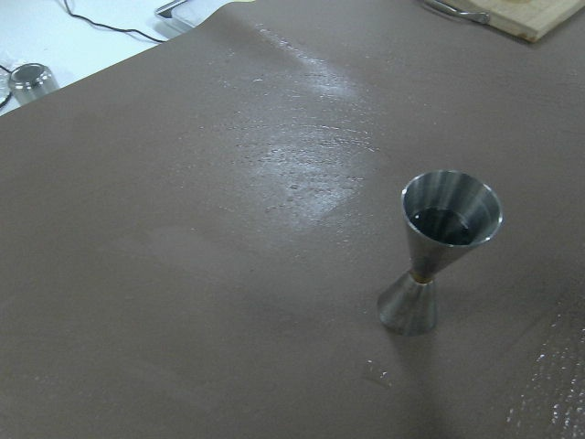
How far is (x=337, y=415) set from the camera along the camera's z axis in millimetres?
256

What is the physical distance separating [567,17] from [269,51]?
0.365 metres

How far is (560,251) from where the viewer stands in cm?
32.2

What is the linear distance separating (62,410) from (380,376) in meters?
0.199

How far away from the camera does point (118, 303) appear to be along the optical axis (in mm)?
305

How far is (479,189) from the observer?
8.39 inches

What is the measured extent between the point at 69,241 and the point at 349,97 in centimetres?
29.4

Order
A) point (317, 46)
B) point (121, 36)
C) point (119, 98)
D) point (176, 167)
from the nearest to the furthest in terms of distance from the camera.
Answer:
point (176, 167) → point (119, 98) → point (317, 46) → point (121, 36)

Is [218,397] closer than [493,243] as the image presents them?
Yes

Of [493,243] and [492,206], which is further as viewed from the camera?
[493,243]

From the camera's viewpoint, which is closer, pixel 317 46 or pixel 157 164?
pixel 157 164

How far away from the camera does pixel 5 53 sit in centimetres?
68.9

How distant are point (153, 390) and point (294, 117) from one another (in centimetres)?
27.5

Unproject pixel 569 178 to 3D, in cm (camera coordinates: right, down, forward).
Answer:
(23.8, -3.7, 36.5)

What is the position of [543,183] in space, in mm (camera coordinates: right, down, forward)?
(214, -33, 362)

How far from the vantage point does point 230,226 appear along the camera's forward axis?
34.3cm

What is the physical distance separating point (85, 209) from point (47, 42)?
1.679 feet

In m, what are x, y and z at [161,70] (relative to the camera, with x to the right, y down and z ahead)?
(-0.147, -0.168, 0.473)

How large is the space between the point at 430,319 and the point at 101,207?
0.276m

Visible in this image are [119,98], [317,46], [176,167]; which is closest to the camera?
[176,167]

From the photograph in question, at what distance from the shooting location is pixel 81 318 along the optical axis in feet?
0.978

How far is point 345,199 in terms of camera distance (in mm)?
357

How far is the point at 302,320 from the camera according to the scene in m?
0.293
